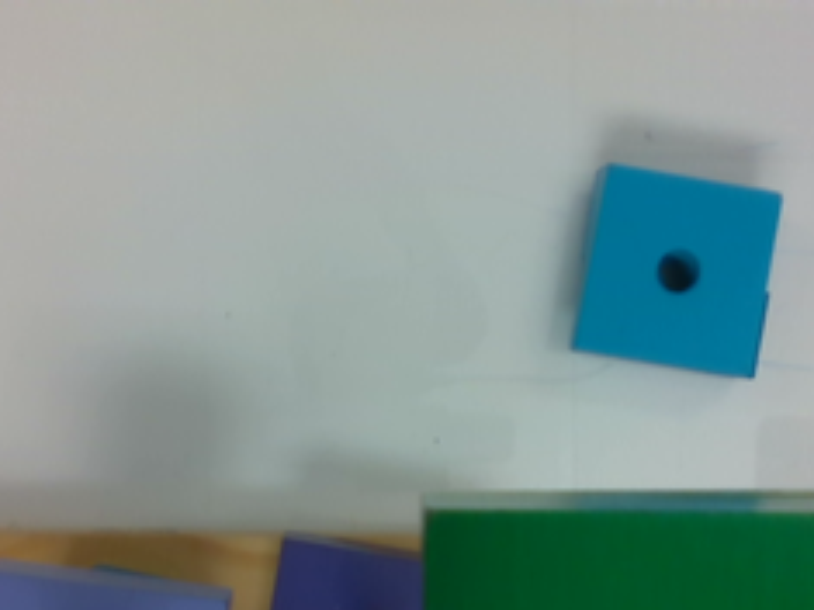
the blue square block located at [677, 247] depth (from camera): 39.9 cm
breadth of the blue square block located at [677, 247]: 6.9 cm
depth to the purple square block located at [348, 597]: 38.3 cm
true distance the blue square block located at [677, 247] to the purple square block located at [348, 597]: 17.8 cm
